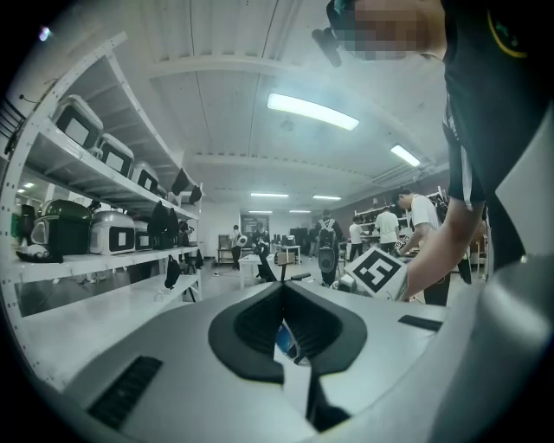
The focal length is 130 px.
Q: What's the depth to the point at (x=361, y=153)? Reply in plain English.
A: I'd say 2.49 m.
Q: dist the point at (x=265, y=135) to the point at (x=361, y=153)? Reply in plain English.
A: Best guess: 2.15 m.
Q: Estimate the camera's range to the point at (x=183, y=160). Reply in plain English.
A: 1.90 m from the camera.
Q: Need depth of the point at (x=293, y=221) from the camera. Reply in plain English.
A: Close to 5.09 m.
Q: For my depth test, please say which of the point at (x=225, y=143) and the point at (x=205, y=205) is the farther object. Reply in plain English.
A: The point at (x=205, y=205), it's more distant.
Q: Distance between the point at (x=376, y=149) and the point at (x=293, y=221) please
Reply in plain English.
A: They're about 3.63 m apart.
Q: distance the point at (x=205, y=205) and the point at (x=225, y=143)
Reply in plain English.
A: The distance is about 3.28 m.
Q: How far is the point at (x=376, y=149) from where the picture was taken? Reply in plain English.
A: It's roughly 2.26 m from the lens.
